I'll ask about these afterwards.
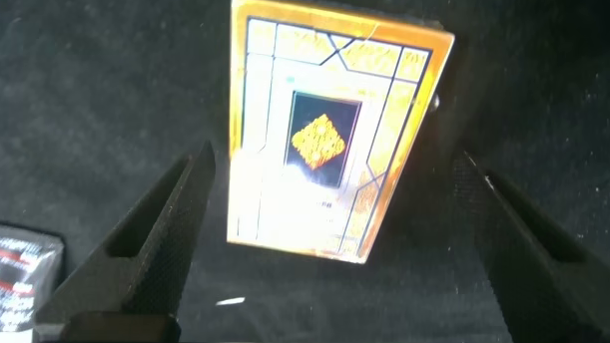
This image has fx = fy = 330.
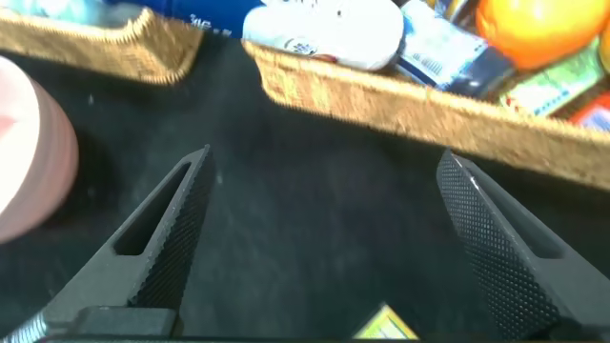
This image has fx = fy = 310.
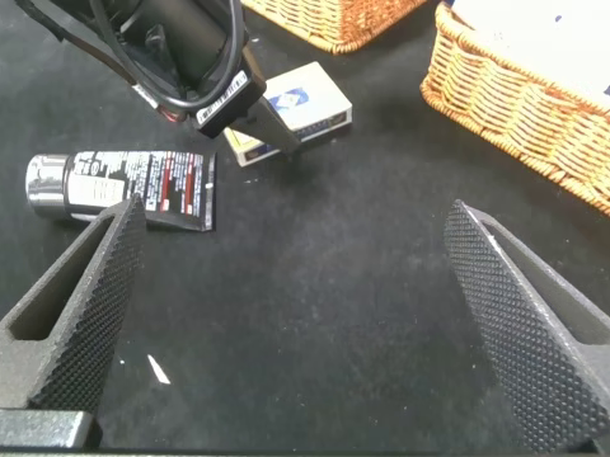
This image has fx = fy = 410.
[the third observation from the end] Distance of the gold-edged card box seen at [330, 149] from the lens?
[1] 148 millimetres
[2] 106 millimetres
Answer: [2] 106 millimetres
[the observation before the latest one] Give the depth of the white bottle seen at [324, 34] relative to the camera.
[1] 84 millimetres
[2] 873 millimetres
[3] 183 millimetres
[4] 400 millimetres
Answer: [3] 183 millimetres
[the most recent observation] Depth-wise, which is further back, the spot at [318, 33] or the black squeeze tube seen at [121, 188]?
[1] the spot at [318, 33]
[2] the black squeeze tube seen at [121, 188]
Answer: [1] the spot at [318, 33]
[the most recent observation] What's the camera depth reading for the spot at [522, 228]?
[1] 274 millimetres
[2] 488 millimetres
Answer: [1] 274 millimetres
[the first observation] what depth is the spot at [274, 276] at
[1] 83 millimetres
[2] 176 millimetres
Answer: [2] 176 millimetres
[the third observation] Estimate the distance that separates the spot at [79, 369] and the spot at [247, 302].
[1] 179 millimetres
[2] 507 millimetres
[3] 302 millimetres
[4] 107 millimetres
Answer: [1] 179 millimetres
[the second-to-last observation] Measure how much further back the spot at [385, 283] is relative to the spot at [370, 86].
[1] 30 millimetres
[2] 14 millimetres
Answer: [1] 30 millimetres
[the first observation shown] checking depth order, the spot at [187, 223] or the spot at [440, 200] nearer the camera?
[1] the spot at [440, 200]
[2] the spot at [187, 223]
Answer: [2] the spot at [187, 223]
